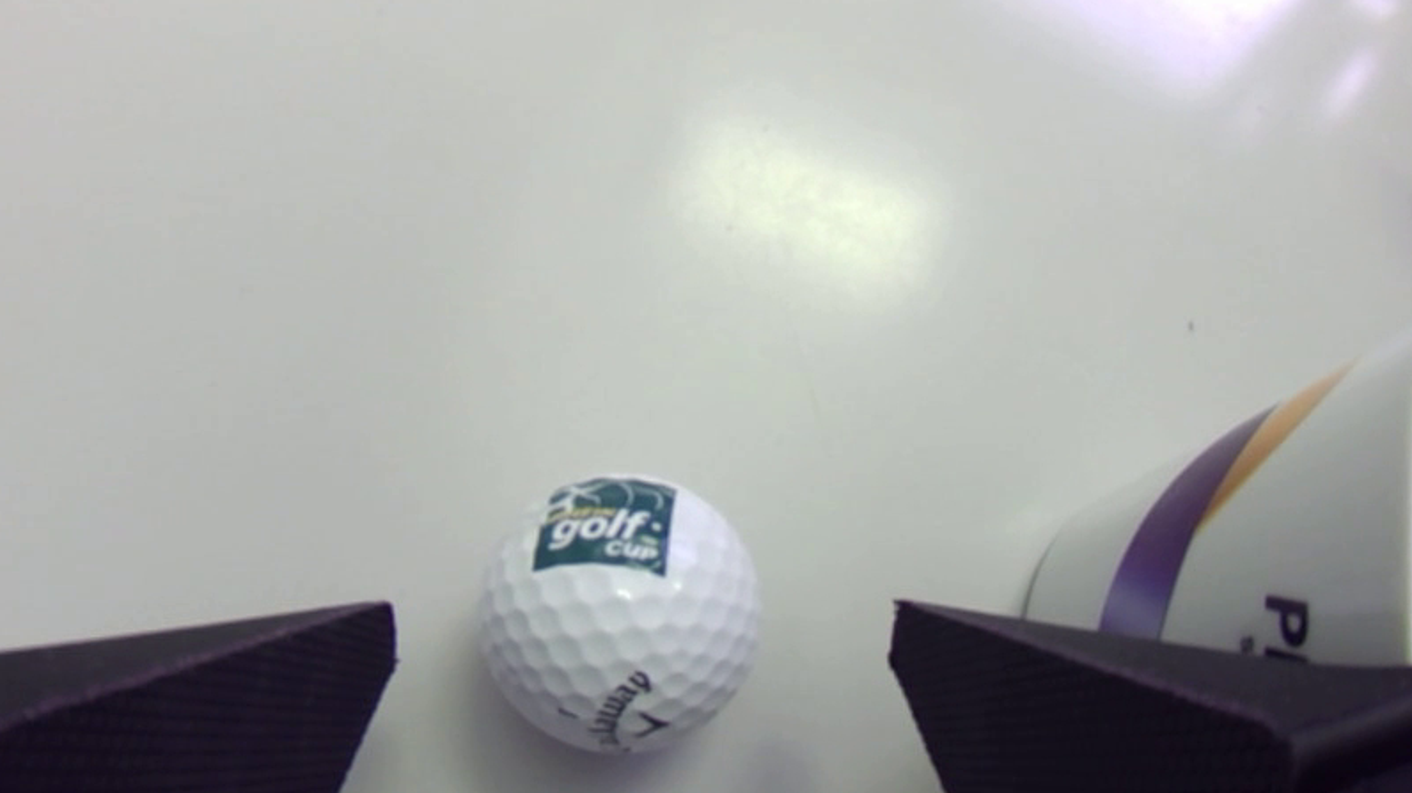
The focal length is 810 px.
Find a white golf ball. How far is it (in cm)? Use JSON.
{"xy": [619, 612], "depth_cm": 10.4}
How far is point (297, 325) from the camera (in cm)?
15.6
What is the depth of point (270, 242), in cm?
16.0
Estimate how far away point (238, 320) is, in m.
0.15
